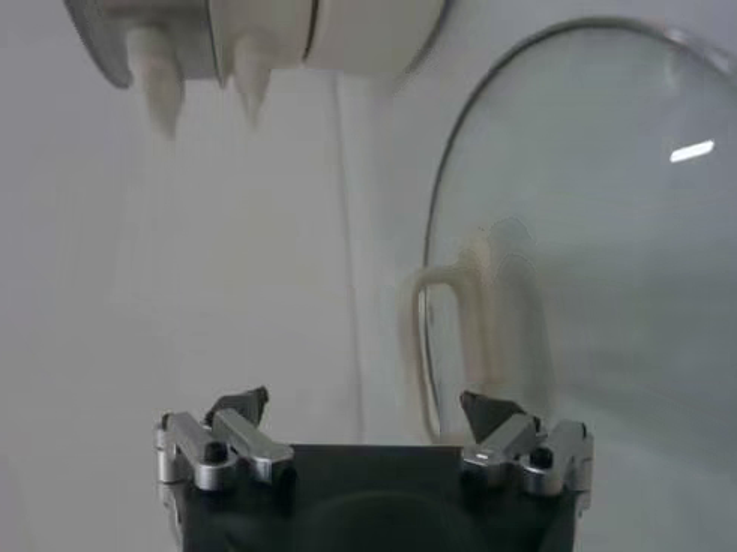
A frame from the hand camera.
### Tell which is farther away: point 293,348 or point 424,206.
point 293,348

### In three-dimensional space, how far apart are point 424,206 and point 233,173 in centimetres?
32.3 centimetres

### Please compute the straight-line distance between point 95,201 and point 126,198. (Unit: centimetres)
3.7 centimetres

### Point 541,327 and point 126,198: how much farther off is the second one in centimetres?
33.4 centimetres

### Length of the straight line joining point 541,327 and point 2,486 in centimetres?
65.8 centimetres

